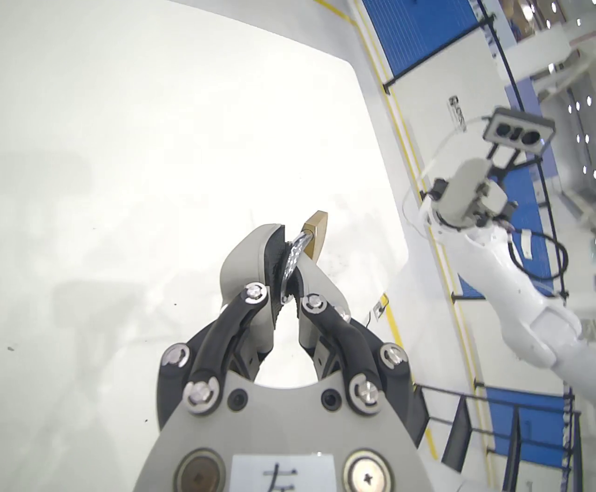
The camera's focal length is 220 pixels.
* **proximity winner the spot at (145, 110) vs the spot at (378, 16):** The spot at (145, 110).
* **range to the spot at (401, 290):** 221 cm.
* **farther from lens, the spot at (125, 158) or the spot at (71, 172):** The spot at (125, 158).
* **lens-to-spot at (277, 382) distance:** 31 cm.
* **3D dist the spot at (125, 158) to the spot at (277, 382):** 33 cm.
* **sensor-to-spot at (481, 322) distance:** 296 cm.
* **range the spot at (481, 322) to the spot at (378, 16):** 410 cm.
